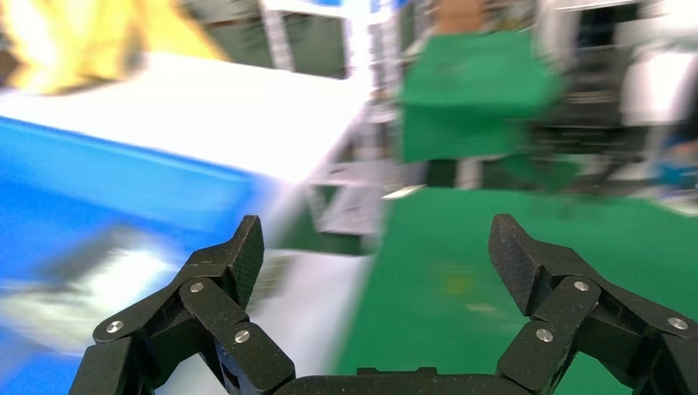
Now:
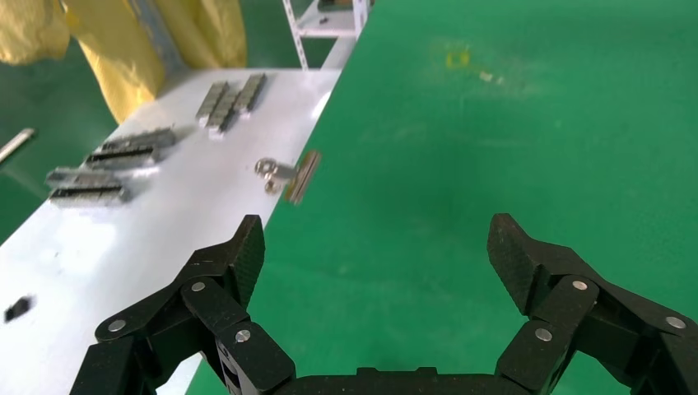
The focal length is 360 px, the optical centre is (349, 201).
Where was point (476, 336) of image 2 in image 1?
out of view
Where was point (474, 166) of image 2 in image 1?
out of view
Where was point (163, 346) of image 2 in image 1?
on the gripper
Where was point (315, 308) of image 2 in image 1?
out of view
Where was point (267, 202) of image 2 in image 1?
out of view
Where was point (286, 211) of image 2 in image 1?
out of view
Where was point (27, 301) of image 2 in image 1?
out of view
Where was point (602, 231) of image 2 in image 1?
out of view
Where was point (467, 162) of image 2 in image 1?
out of view
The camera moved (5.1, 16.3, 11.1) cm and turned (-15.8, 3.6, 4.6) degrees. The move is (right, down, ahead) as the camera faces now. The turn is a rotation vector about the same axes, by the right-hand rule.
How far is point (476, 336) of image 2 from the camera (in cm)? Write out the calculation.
Same point in image 1: out of view, so can't triangulate
Depth: about 27.3 cm
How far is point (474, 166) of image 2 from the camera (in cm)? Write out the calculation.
Same point in image 1: out of view, so can't triangulate
Depth: about 37.8 cm
